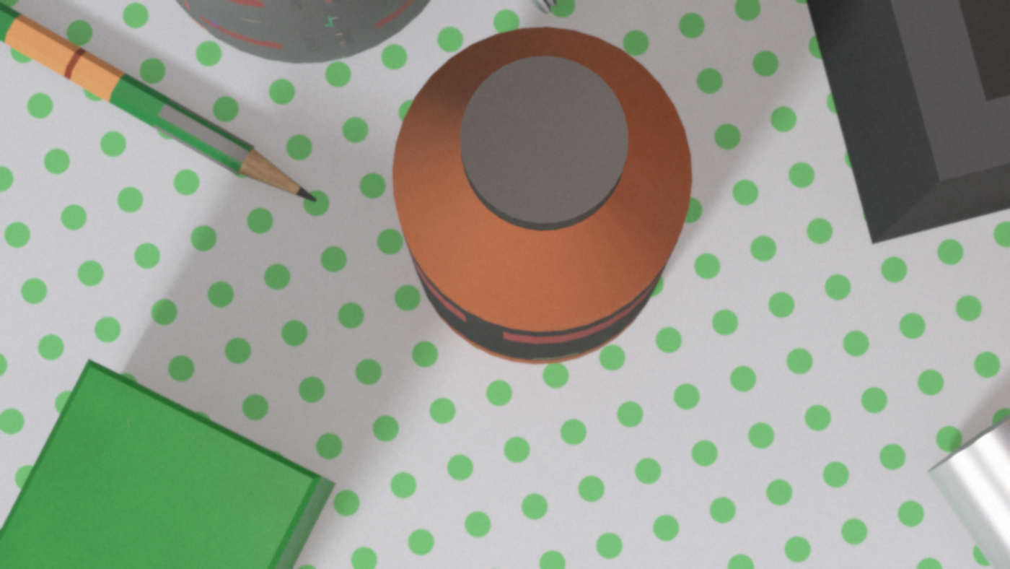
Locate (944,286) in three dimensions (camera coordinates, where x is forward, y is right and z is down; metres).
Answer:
(0.735, 0.101, 0.000)

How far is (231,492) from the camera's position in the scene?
26.62 inches

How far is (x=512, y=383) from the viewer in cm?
73.4

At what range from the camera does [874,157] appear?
2.287ft

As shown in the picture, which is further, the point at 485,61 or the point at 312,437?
the point at 312,437

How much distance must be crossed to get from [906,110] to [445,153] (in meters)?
0.099

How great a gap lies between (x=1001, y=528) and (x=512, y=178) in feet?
0.626

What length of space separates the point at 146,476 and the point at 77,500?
1.5 cm

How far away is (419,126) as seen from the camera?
2.007ft

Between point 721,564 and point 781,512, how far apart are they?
1.8 centimetres

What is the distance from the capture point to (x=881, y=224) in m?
0.712

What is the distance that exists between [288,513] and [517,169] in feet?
0.449

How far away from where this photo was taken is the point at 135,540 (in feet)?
2.215

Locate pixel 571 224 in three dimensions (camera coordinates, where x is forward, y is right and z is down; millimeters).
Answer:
(578, 12, -11)

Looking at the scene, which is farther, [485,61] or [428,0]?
[428,0]

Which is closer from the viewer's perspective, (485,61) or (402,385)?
(485,61)

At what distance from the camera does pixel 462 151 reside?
0.568 m

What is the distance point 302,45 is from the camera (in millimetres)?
711

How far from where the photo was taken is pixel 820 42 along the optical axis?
735 mm

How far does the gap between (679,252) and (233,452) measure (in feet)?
0.401

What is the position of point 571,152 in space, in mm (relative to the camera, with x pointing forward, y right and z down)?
(568, 12, -23)
